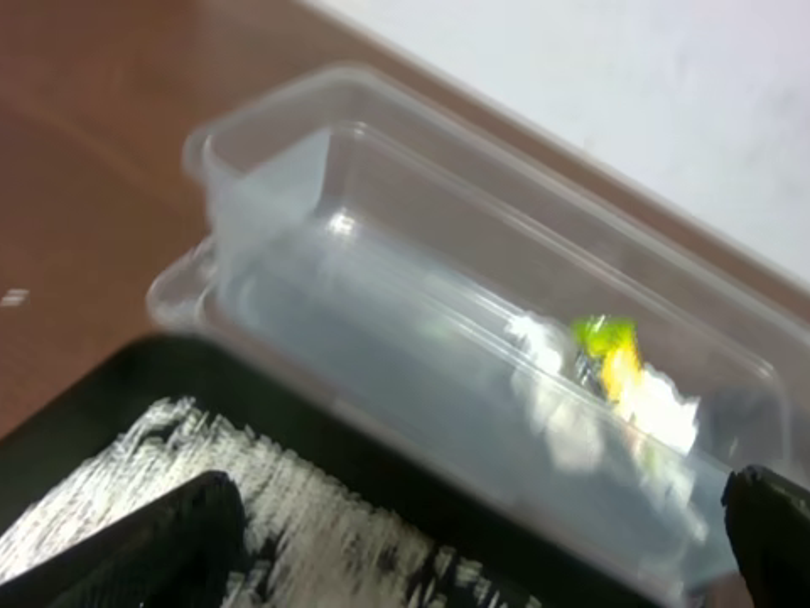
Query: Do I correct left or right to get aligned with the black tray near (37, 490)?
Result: Left
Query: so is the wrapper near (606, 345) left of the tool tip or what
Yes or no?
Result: No
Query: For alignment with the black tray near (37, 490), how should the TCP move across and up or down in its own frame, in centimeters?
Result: 16.4 centimeters to the left and 7.9 centimeters down
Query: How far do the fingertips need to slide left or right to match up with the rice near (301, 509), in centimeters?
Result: 7.7 centimeters to the left
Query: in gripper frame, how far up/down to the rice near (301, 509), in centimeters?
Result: 11.3 centimeters down
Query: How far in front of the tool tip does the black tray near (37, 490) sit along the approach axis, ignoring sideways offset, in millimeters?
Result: 79 millimeters
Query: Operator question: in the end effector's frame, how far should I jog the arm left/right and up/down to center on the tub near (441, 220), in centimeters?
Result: 2.4 centimeters to the left and 3.3 centimeters down
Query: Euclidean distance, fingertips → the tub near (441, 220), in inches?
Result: 10.6 inches
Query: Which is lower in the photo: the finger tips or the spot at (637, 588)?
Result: The spot at (637, 588)
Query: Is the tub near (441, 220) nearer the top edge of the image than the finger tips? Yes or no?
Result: Yes
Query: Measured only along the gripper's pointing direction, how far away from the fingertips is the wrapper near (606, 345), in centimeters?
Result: 18.6 centimeters
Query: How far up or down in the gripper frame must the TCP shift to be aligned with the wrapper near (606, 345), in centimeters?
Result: 7.8 centimeters down
